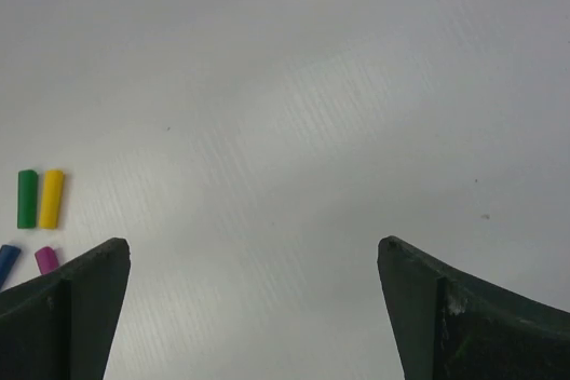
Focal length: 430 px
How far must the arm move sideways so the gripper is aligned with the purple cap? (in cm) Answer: Left 14.2 cm.
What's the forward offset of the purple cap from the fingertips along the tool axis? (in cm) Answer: 7.0 cm.
